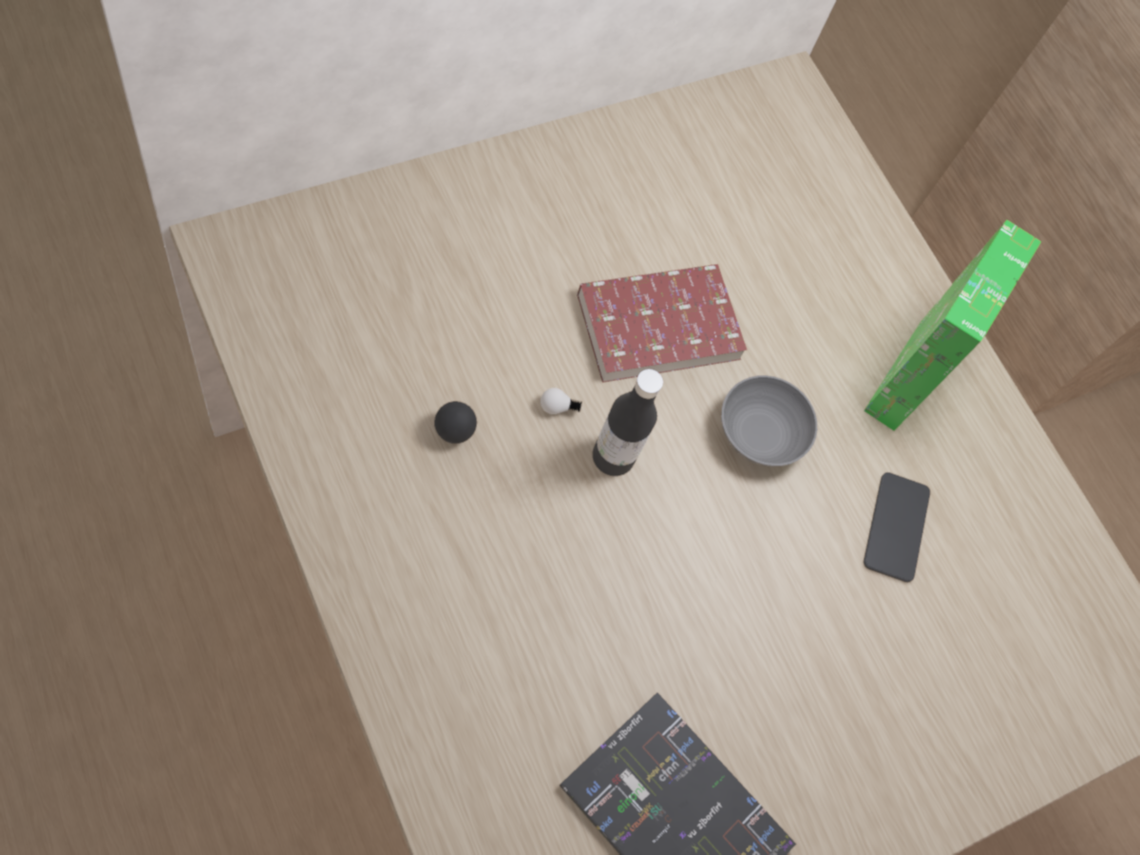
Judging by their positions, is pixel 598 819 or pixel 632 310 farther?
pixel 632 310

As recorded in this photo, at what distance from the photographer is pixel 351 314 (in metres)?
1.703

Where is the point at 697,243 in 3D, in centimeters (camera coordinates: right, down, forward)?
(19.1, -27.5, 184.2)

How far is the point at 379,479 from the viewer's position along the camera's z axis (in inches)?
63.43

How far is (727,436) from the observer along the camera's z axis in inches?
65.65

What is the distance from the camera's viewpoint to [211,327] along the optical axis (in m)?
1.662

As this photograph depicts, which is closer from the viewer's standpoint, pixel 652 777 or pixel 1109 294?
pixel 652 777

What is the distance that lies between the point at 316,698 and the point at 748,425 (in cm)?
97.2

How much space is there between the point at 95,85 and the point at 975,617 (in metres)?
2.095

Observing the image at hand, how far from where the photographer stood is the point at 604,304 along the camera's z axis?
173.7 cm

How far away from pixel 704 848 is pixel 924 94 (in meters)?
2.142

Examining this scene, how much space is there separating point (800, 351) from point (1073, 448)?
3.784 ft

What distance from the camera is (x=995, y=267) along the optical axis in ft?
5.137

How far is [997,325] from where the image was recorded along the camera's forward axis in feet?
8.649

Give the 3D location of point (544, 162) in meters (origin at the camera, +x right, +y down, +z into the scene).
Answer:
(-0.038, -0.399, 1.859)

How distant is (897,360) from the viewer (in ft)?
5.854

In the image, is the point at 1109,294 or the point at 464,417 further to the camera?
the point at 1109,294
